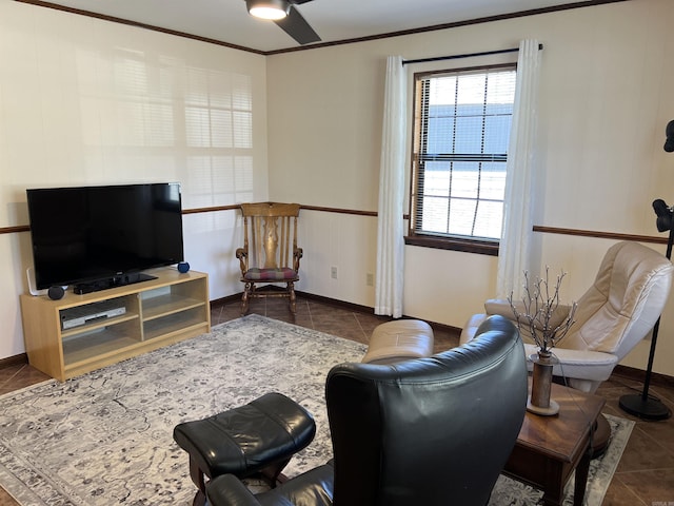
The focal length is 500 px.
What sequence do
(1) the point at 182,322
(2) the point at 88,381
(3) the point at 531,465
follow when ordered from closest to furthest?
(3) the point at 531,465 → (2) the point at 88,381 → (1) the point at 182,322

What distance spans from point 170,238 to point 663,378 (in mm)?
3885

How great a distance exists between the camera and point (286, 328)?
4.48m

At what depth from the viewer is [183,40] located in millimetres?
4465

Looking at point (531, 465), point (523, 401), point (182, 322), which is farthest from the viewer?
point (182, 322)

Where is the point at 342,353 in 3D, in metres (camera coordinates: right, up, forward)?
(0.05, -0.79, 3.91)

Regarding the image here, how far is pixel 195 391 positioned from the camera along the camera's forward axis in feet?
10.7

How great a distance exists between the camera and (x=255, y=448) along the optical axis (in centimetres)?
190

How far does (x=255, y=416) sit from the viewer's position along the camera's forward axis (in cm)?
210

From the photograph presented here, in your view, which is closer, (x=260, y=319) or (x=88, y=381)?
(x=88, y=381)

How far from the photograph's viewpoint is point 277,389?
3.31 metres

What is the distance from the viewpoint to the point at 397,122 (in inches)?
170

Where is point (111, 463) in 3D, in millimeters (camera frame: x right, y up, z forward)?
(-1127, -1048, 2490)

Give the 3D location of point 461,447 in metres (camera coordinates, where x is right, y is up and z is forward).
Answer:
(0.29, -0.45, 1.17)

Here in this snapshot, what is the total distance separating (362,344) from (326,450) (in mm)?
1562

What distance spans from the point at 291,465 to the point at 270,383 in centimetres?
94

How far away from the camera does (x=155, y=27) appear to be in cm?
421

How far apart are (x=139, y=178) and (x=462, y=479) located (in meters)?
3.85

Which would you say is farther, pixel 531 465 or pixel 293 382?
pixel 293 382

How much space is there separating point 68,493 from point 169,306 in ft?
6.60

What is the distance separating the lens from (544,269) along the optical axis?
3850 millimetres

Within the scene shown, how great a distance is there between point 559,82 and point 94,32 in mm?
3517

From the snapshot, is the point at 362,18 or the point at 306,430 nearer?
the point at 306,430
